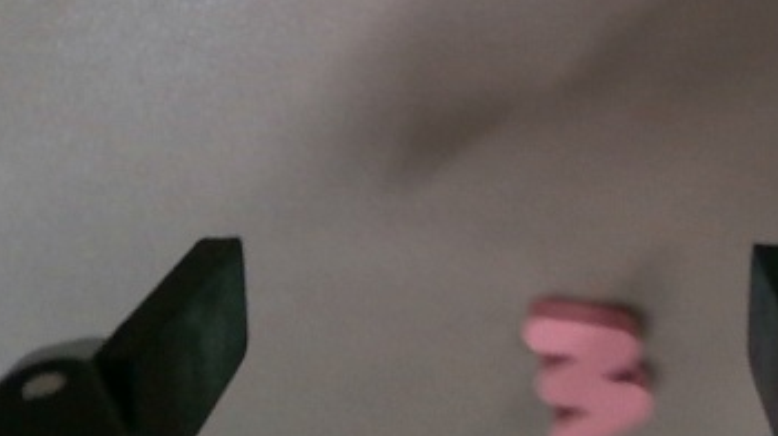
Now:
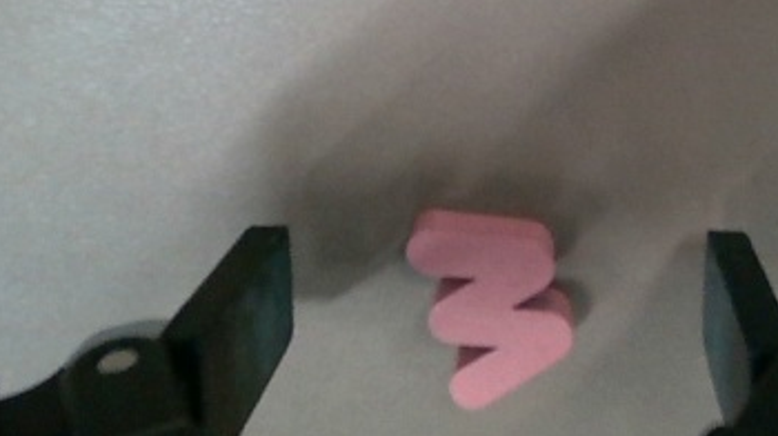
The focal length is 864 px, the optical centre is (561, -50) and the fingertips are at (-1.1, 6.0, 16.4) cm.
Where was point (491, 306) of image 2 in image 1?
[584, 377]
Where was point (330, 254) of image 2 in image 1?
[454, 332]
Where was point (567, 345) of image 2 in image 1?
[648, 411]
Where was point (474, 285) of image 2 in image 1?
[571, 361]
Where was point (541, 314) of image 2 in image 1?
[625, 385]
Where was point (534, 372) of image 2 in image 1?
[620, 431]
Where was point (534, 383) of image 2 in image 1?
out of view
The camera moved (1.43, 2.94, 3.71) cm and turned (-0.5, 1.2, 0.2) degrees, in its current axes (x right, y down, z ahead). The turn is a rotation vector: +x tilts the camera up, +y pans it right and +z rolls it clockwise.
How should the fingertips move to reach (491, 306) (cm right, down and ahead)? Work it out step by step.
Same point in image 1: (584, 377)
Lens distortion: small
Corrected for the turn = (584, 377) rotated by (0.5, -1.2, -0.2) degrees = (567, 367)
Parallax in x = 567 − 491 = 76 px
Pixels from centre = 567 − 561 = 6 px
Depth = (focal length × move right − pixels from centre × move ahead) / parallax = (864 × 1.43 − 6 × 3.71) / 76 = (1235.52 − 22.26) / 76 = 1213.26 / 76 = 16.0 cm
Right of the camera = (x − centre x) × depth / focal length = (491 − 561) × 16.0 / 864 = -1.3 cm
Down from the camera = (y − centre y) × depth / focal length = (306 − (-50)) × 16.0 / 864 = 6.6 cm
Offset = (right, down, depth) − fingertips = (-1.3, 6.6, 16.0) − (-1.1, 6.0, 16.4) = (-0.2, 0.6, -0.4) cm
Between the fingers? yes
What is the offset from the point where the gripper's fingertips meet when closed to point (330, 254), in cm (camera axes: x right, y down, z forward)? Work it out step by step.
Same point in image 1: (454, 332)
Lens distortion: small
Corrected for the turn = (454, 332) rotated by (0.5, -1.2, -0.2) degrees = (437, 324)
Parallax in x = 437 − 330 = 107 px
Pixels from centre = 437 − 561 = -124 px
Depth = (focal length × move right − pixels from centre × move ahead) / parallax = (864 × 1.43 − (-124) × 3.71) / 107 = (1235.52 − (-460.04)) / 107 = 1695.56 / 107 = 15.8 cm
Right of the camera = (x − centre x) × depth / focal length = (330 − 561) × 15.8 / 864 = -4.2 cm
Down from the camera = (y − centre y) × depth / focal length = (254 − (-50)) × 15.8 / 864 = 5.6 cm
Offset = (right, down, depth) − fingertips = (-4.2, 5.6, 15.8) − (-1.1, 6.0, 16.4) = (-3.1, -0.4, -0.6) cm
Between the fingers? maybe
